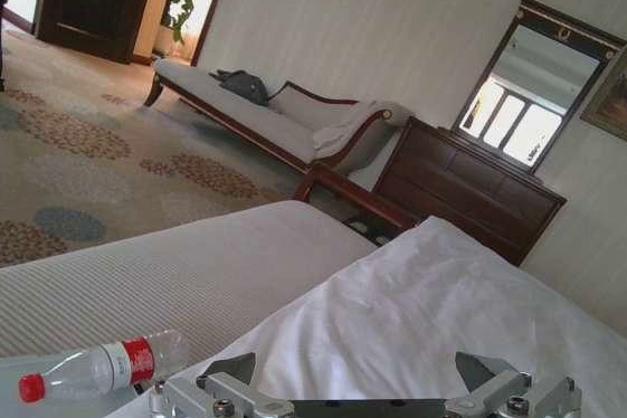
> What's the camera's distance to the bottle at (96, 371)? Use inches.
22.1 in
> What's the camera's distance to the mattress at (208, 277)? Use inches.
37.9 in
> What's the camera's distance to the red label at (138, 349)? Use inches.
23.6 in
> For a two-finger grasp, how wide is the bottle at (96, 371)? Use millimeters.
61 mm
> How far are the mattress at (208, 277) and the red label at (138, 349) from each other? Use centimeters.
37.2 cm
